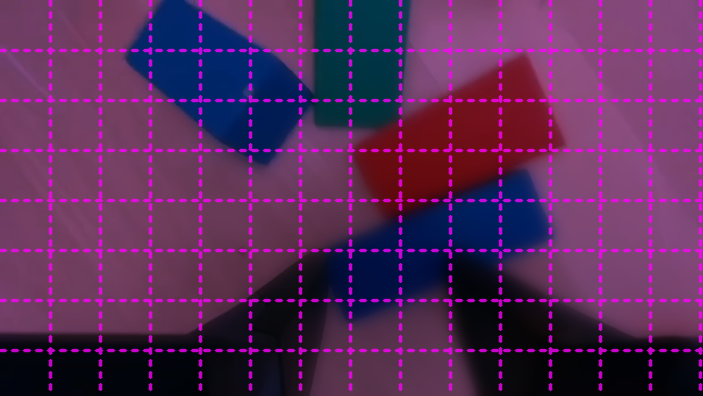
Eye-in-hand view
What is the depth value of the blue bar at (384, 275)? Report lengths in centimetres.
11.5 centimeters
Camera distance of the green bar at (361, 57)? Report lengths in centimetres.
11.4 centimeters
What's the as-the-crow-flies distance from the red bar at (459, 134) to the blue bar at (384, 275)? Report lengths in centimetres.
5.0 centimeters
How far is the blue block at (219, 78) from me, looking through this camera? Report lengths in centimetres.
10.8 centimeters
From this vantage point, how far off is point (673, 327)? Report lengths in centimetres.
12.5 centimeters
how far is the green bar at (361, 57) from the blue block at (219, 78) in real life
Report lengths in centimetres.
4.5 centimeters
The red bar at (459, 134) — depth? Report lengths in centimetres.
10.9 centimeters
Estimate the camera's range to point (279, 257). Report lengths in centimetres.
12.8 centimeters
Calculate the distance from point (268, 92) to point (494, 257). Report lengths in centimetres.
8.7 centimeters
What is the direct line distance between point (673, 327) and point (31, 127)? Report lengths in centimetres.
24.3 centimeters
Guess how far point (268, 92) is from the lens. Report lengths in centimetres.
10.7 centimeters
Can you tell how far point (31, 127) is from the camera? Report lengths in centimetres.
12.9 centimeters
